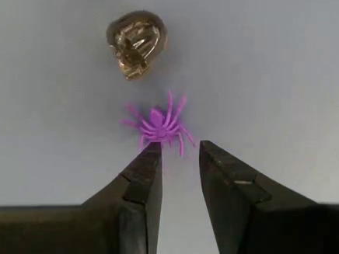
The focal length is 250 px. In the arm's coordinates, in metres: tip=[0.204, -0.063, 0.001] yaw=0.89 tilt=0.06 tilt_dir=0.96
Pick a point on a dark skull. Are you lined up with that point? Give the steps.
Dark skull: at (134, 44)
Going straight down, the gripper lands at: (175, 150)
Gap right in the picture ≈ -0.018 m
Gap up in the picture ≈ 0.047 m
Picture right, in the arm's axes = (cos(yaw), sin(yaw)) = (cos(0.89), sin(0.89)) = (0.629, 0.777)
Picture up, in the arm's axes = (-sin(yaw), cos(yaw)) = (-0.777, 0.629)
Move = gap right · picture right + gap up · picture up = -0.018 · (0.629, 0.777) + 0.047 · (-0.777, 0.629) = (-0.048, 0.016) m
Goal = tip + move = (0.204, -0.063) + (-0.048, 0.016) = (0.156, -0.047) m
Length of the move = √((-0.048)² + 0.016²) = 0.051 m
Lined up (within 0.02 m)? 0.051 ≥ 0.02, so no
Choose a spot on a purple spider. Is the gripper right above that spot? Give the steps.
Purple spider: at (159, 125)
Going straight down, the gripper lands at: (175, 150)
Gap right in the picture ≈ -0.008 m
Gap up in the picture ≈ 0.013 m
Picture right, in the arm's axes = (cos(yaw), sin(yaw)) = (cos(0.89), sin(0.89)) = (0.629, 0.777)
Picture up, in the arm's axes = (-sin(yaw), cos(yaw)) = (-0.777, 0.629)
Move = gap right · picture right + gap up · picture up = -0.008 · (0.629, 0.777) + 0.013 · (-0.777, 0.629) = (-0.015, 0.002) m
Goal = tip + move = (0.204, -0.063) + (-0.015, 0.002) = (0.189, -0.061) m
Length of the move = √((-0.015)² + 0.002²) = 0.015 m
Lined up (within 0.02 m)? 0.015 < 0.02, so yes
